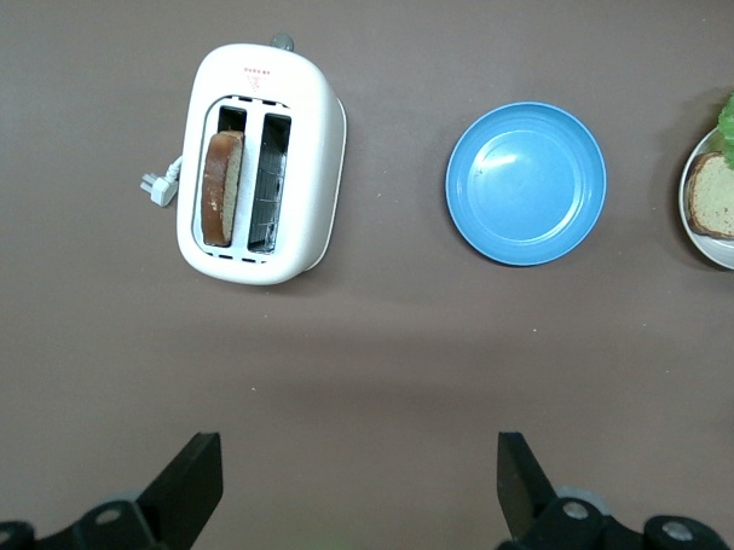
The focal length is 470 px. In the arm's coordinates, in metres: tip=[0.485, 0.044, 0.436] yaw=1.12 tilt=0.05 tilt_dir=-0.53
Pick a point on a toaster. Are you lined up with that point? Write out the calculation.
Toaster: pixel (261, 96)
Spot straight below the gripper: (384, 264)
Error right in the picture ~ -0.106 m
Error up in the picture ~ 0.180 m
Picture right, in the arm's axes = (cos(yaw), sin(yaw)) = (cos(1.12), sin(1.12)) = (0.436, 0.900)
Picture up, in the arm's axes = (-sin(yaw), cos(yaw)) = (-0.900, 0.436)
Move = error right * picture right + error up * picture up = -0.106 * (0.436, 0.900) + 0.180 * (-0.900, 0.436) = (-0.208, -0.017) m
New position = tip + move = (0.485, 0.044) + (-0.208, -0.017) = (0.277, 0.027) m
Length of the move = sqrt((-0.208)**2 + (-0.017)**2) = 0.209 m
Lined up (within 0.02 m)? 0.209 >= 0.02, so no
